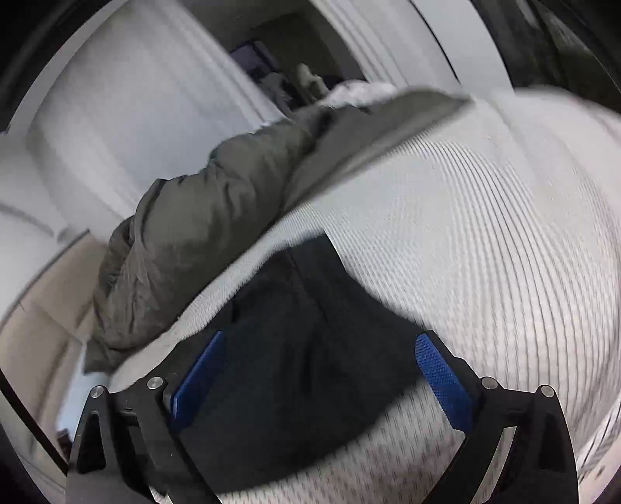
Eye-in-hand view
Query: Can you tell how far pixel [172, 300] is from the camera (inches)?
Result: The depth is 20.8 inches.
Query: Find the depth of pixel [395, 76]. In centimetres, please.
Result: 131.2 centimetres, roughly.
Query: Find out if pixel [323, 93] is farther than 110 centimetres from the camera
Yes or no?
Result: yes
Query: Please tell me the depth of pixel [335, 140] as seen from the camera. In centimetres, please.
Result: Somewhere near 49.9 centimetres.
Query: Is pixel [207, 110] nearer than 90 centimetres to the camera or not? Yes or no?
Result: no
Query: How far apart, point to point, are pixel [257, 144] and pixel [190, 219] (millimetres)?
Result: Close to 239 millimetres.
